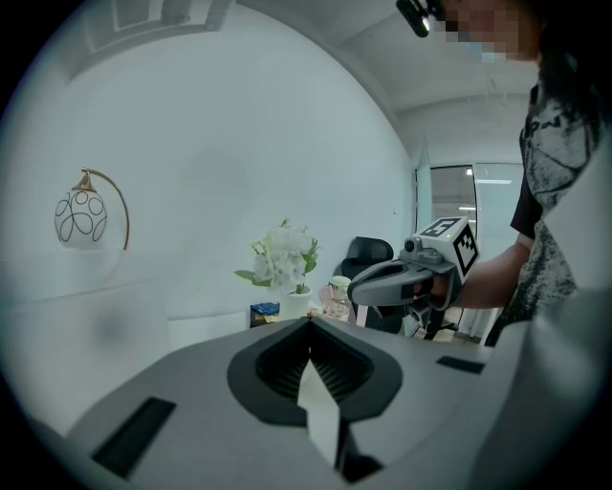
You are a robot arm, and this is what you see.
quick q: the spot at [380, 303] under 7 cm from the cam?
no
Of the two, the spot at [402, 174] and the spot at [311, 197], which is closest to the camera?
the spot at [311, 197]
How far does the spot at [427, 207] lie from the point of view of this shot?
145.2 cm
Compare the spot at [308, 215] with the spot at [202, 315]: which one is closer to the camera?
the spot at [202, 315]
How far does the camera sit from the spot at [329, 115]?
65.4 cm
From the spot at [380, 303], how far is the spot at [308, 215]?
52.4 cm
